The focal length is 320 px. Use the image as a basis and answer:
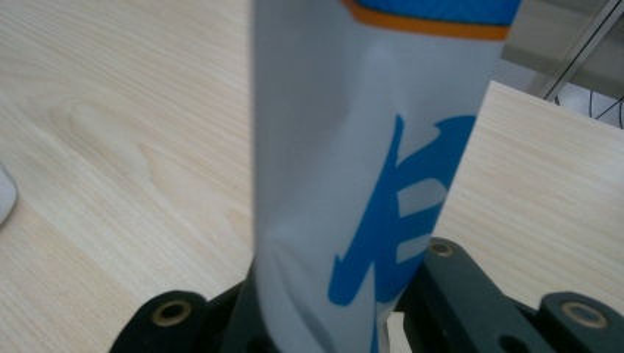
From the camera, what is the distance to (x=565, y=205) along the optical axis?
24.6 centimetres

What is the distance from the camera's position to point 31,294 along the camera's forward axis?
0.146 metres

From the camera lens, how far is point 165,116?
25.0cm

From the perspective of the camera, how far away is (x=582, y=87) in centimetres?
119.3

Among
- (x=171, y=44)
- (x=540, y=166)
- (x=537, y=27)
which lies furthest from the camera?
(x=537, y=27)

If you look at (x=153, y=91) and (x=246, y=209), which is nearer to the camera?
(x=246, y=209)

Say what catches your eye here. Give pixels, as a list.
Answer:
- white bag (353, 169)

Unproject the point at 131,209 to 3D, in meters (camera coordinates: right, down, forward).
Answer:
(-0.105, 0.019, 0.186)

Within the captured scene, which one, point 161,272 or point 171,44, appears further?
point 171,44

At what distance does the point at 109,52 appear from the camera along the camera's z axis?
0.307 meters

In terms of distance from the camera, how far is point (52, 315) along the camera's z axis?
141 mm

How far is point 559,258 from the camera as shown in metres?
0.208

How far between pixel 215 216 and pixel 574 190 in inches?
11.15

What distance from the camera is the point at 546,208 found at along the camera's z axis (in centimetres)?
24.1

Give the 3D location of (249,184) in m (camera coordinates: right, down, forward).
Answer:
(-0.041, 0.006, 0.212)

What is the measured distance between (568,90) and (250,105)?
1.434 metres

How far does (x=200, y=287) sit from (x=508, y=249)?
0.623 feet
